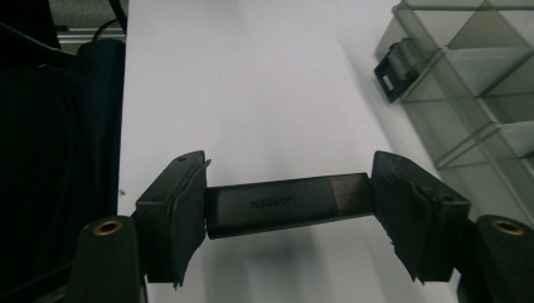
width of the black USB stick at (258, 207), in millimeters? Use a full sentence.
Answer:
A gripper closing on the black USB stick at (258, 207) needs an opening of about 14 mm.
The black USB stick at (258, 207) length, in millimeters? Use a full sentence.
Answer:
The estimate for the length of the black USB stick at (258, 207) is 51 mm.
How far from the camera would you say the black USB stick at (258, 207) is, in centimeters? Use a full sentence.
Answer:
Relative to the camera, the black USB stick at (258, 207) sits at a depth of 8.2 cm.
